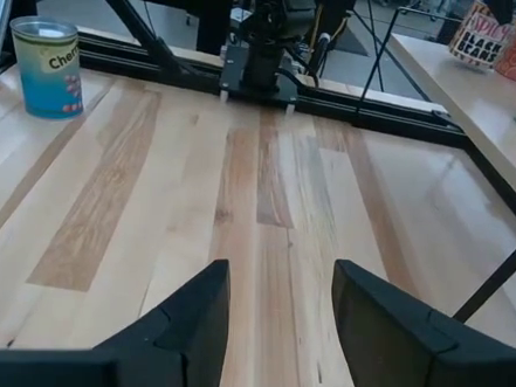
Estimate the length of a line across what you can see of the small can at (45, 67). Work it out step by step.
Real span ≈ 6.6 cm
Edge pixels: (18, 70), (79, 64)
Span in the image = √((79 - 18)² + (70 - 64)²) = 61 px
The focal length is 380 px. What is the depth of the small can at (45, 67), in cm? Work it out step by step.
Distance from the camera = focal length × real span / span in the image = 380 × 6.6 / 61 = 41.1 cm
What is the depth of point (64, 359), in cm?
3.5
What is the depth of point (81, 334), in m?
0.266
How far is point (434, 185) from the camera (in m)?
0.528
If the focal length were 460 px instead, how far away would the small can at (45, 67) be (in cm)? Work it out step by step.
Distance from the camera = focal length × real span / span in the image = 460 × 6.6 / 61 = 49.8 cm
